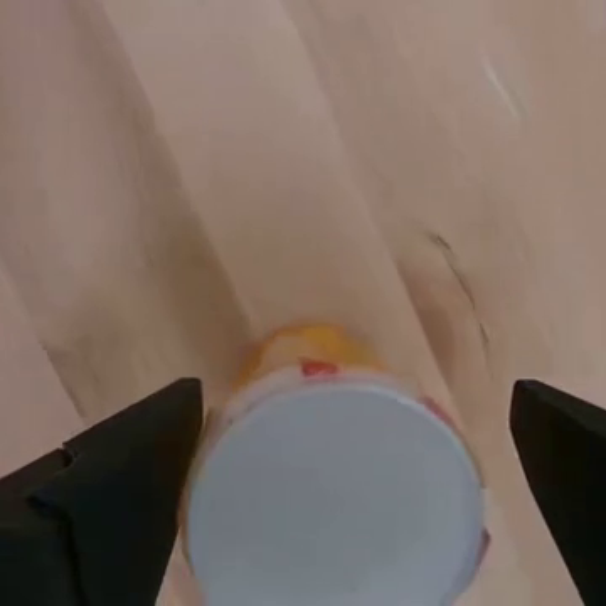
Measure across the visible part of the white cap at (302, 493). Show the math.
Actual size: about 4.8 cm
Edge pixels: (191, 493), (480, 493)
Size in the image = 480 - 191 = 289 px
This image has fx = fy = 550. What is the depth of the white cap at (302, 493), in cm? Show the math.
Depth = focal length * actual size / size in the image = 550 * 4.8 / 289 = 9.1 cm
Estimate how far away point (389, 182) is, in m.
0.145
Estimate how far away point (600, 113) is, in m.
0.146
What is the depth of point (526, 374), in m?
0.155
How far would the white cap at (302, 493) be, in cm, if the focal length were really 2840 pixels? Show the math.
Depth = focal length * actual size / size in the image = 2840 * 4.8 / 289 = 47.2 cm
